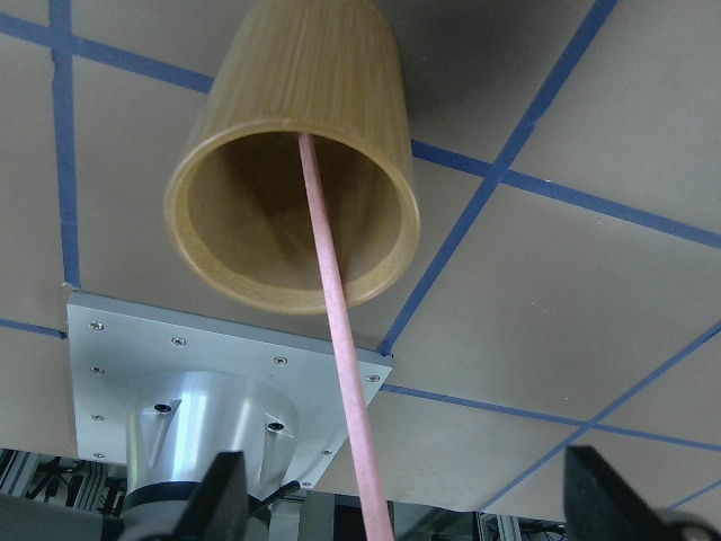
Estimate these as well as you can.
* **up/down move to align with the stick at <339, 339> (tool frame):** 0.035 m up
* **the stick at <339, 339> side relative to gripper (left/right):** Left
* **TCP approach distance the stick at <339, 339>:** 0.013 m
